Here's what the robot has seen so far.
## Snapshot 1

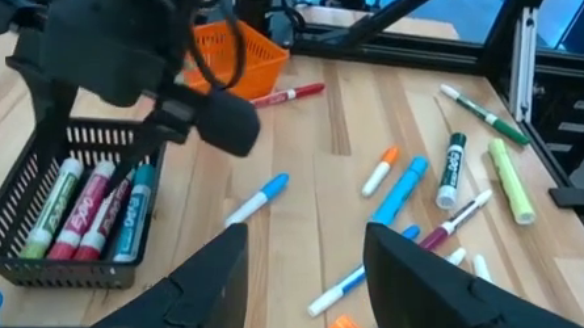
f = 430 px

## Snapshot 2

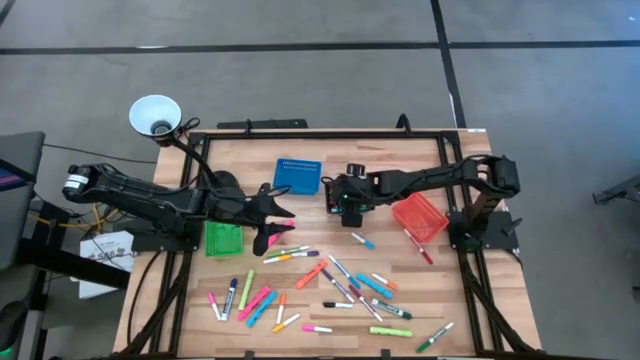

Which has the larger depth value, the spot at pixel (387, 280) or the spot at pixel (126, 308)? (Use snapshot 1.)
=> spot at pixel (387, 280)
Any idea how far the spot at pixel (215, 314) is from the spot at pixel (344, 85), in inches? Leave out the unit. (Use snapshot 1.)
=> 20.8
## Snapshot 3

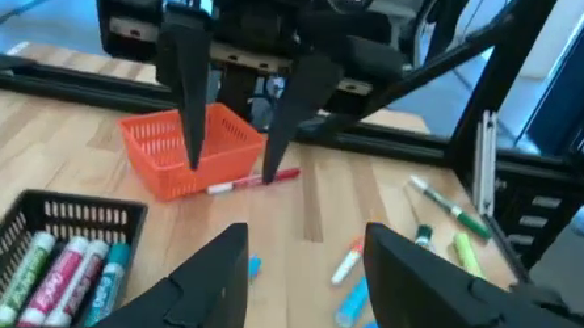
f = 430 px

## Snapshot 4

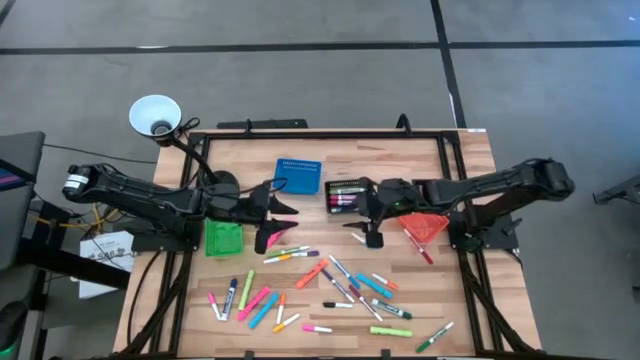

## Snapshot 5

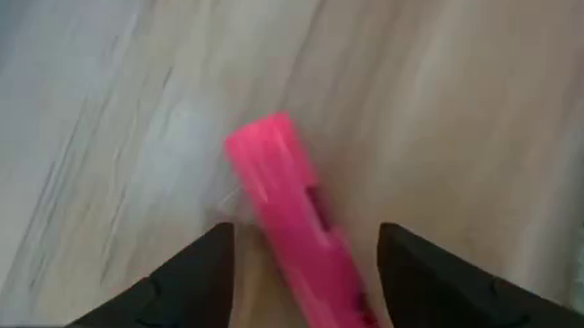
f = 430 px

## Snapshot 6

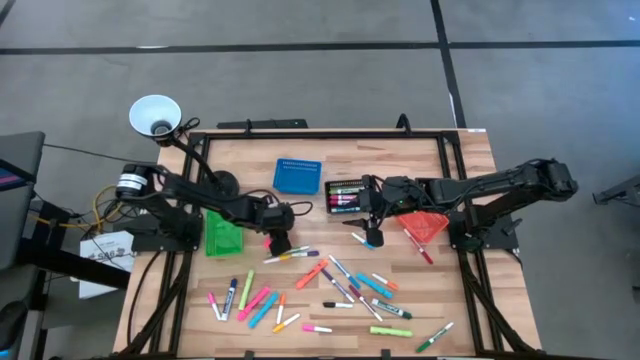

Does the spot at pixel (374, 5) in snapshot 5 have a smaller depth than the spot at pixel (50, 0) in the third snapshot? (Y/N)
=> Y
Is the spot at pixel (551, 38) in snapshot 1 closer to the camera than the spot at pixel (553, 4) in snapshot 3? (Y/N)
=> N
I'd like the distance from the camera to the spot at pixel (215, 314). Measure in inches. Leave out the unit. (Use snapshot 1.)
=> 2.6
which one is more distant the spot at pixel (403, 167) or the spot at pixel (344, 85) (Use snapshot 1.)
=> spot at pixel (344, 85)
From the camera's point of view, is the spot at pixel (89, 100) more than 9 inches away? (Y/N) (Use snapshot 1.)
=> Y
